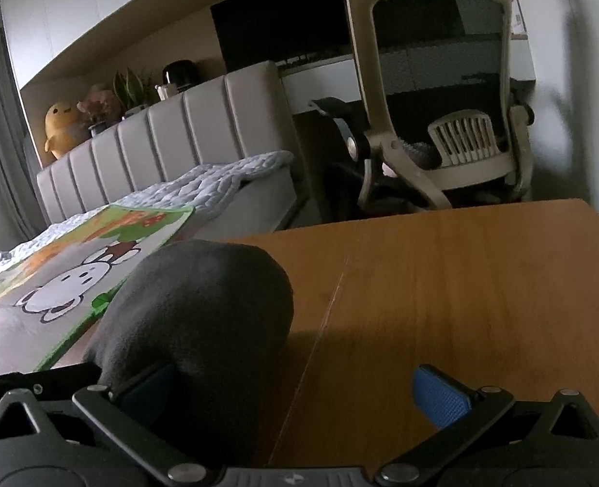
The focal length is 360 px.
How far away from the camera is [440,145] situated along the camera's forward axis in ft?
2.53

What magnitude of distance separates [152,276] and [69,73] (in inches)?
88.67

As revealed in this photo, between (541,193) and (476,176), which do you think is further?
(541,193)

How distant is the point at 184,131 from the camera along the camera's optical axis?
1307mm

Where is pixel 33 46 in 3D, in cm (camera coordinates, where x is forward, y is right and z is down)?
(134.7, -141.8, -113.2)

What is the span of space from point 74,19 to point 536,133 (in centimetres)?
209.2

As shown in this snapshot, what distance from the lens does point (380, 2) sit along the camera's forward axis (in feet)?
1.98

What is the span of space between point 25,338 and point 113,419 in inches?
16.58

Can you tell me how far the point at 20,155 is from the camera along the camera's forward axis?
2.00m

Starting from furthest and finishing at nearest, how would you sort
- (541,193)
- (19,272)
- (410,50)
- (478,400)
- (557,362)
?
1. (541,193)
2. (19,272)
3. (410,50)
4. (557,362)
5. (478,400)

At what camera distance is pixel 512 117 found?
800 millimetres

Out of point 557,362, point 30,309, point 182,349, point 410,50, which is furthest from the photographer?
point 410,50

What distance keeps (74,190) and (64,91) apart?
0.77 m

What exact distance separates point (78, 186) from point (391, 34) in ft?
5.09

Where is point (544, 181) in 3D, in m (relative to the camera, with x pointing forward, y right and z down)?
(1.141, 0.933, -0.263)

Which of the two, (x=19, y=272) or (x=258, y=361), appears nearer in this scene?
(x=258, y=361)

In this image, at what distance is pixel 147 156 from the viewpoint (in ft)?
4.54

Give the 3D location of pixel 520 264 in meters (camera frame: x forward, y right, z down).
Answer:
(0.246, 0.174, 0.012)

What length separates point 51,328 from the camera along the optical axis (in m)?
0.36

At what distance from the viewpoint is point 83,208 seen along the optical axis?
61.77 inches

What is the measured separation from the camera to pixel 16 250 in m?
1.27

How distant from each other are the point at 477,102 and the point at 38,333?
1014mm

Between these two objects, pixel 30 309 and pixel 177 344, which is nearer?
pixel 177 344
